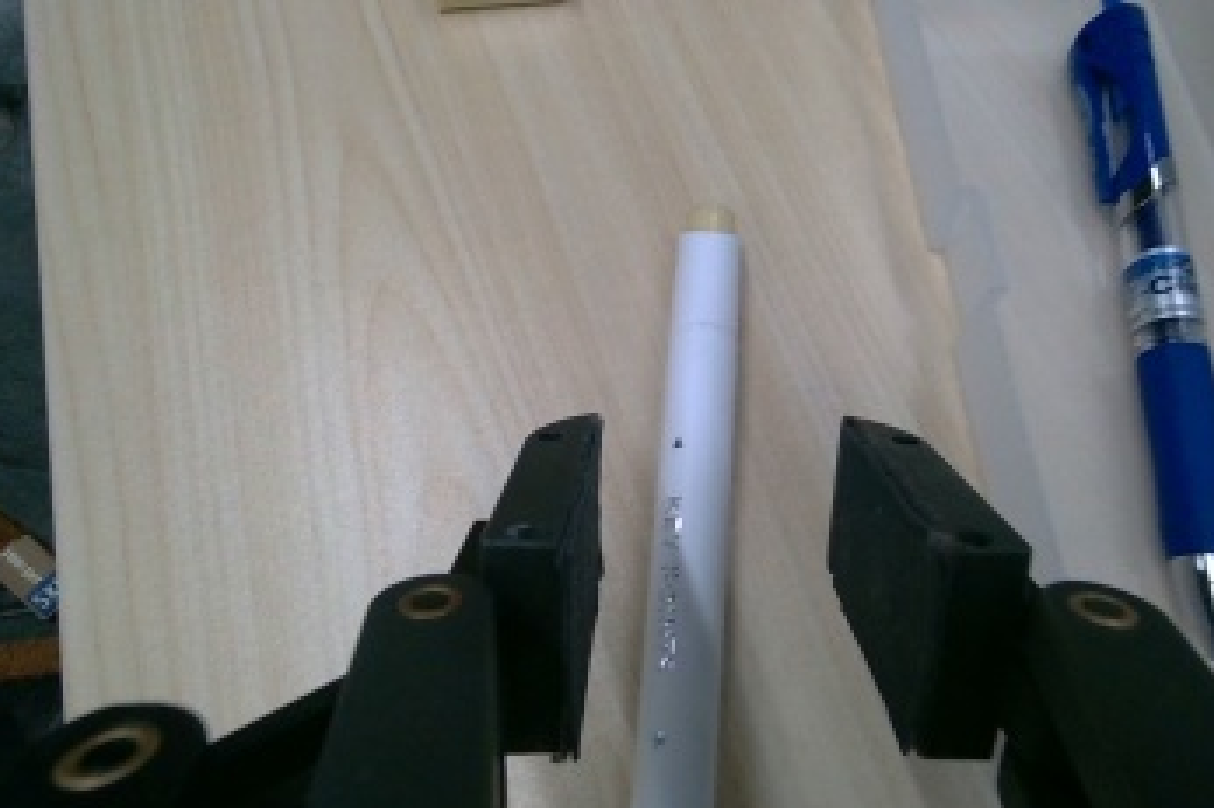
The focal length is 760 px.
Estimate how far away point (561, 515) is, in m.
0.075
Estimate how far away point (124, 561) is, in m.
0.137
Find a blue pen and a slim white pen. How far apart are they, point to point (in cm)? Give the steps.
Blue pen: pixel (1166, 334), depth ≈ 13.7 cm
Slim white pen: pixel (694, 526), depth ≈ 12.7 cm
Difference across the image ≈ 9.3 cm
Depth difference = 13.7 - 12.7 = 1.0 cm
Total distance = √(difference across the image² + depth difference²) = √(9.3² + 1.0²) = 9.4 cm
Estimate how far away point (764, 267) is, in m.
0.158
